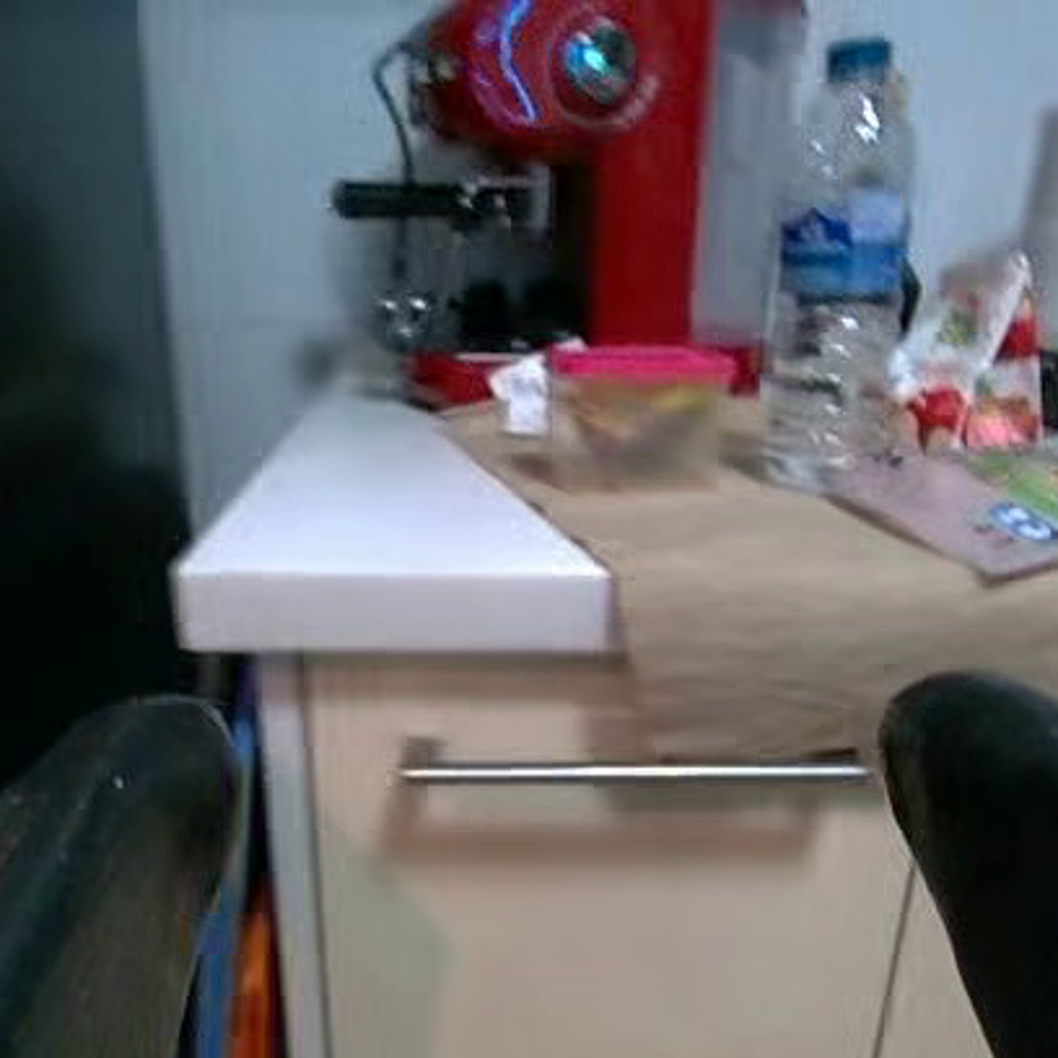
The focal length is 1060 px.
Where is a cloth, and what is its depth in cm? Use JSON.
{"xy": [776, 615], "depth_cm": 39.9}
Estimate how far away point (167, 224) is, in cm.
93.9
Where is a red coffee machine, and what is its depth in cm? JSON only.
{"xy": [628, 123], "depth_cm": 71.3}
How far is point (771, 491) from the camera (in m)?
0.513
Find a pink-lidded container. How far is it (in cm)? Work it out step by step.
Position in the image: (634, 408)
Edge pixels: (551, 418), (722, 418)
Apparent span = 722 - 551 = 171 px
True span ≈ 8.3 cm
Distance from the camera = focal length * true span / apparent span = 1060 * 8.3 / 171 = 51.5 cm
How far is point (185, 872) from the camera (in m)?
0.085
